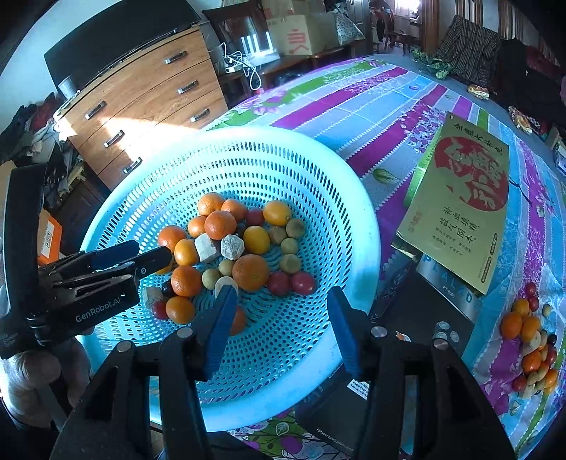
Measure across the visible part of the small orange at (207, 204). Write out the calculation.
Real size ~ 4.2 cm
Opposite edges: (197, 209), (223, 197)
Apparent size = sqrt((223 - 197)**2 + (209 - 197)**2) = 29 px
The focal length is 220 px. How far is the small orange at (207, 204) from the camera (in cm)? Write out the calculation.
Depth = focal length * real size / apparent size = 220 * 4.2 / 29 = 31.9 cm
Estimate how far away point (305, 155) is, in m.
0.236
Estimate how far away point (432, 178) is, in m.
0.191
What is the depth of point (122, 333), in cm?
18.5
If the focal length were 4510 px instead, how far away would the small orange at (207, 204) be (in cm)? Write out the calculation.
Depth = focal length * real size / apparent size = 4510 * 4.2 / 29 = 653.2 cm
